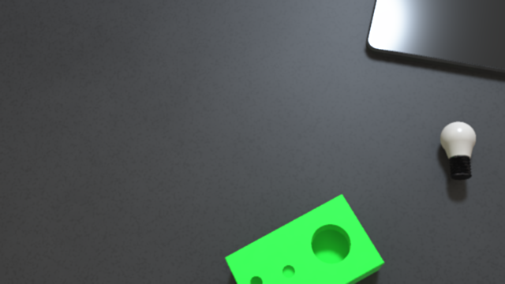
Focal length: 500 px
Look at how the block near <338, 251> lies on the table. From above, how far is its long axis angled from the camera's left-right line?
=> About 27°
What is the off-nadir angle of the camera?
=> About 23°
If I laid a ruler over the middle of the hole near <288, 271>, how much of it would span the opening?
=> About 0.8 centimeters
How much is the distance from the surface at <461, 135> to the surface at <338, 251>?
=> About 11.7 centimeters
